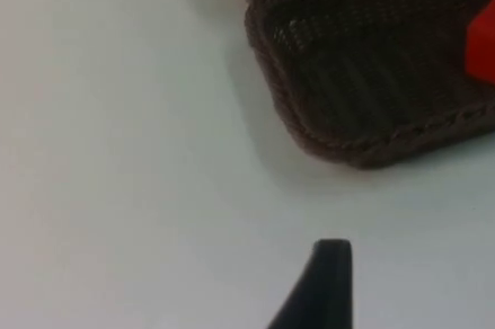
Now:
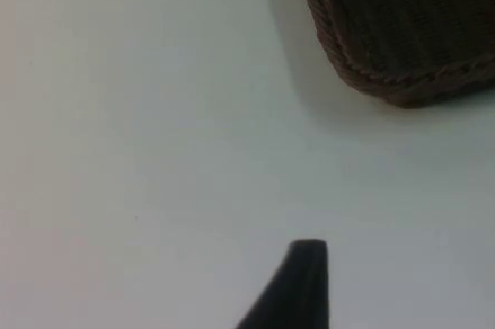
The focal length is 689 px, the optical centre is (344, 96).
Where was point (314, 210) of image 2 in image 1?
[281, 281]
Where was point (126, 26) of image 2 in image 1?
[86, 109]
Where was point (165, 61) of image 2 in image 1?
[125, 141]
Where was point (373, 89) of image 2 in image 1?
[332, 156]
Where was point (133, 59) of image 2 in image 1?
[93, 141]
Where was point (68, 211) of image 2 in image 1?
[31, 302]
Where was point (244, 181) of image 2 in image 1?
[209, 258]
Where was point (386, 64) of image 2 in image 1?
[344, 129]
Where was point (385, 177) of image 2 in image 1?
[350, 242]
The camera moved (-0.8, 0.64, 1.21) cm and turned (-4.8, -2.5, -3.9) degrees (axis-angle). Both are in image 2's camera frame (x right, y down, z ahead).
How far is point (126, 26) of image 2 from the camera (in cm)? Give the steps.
In image 1: (86, 109)
Lens distortion: small
Corrected for the turn = (86, 109) rotated by (4.8, 2.5, 3.9) degrees = (121, 35)
Parallax in y = 35 - 26 = 9 px, too small to triangulate
Estimated depth ≈ 57.0 cm
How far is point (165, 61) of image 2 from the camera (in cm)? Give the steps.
In image 1: (125, 141)
Lens distortion: small
Corrected for the turn = (125, 141) rotated by (4.8, 2.5, 3.9) degrees = (157, 69)
Parallax in x = 157 - 165 = -8 px, too small to triangulate
Estimated depth ≈ 54.4 cm
